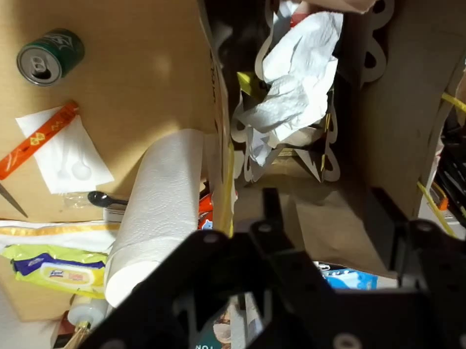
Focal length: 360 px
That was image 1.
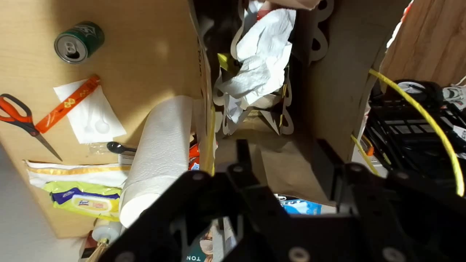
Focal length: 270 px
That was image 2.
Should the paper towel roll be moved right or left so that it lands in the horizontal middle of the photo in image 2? Right.
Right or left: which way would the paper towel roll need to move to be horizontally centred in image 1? Right.
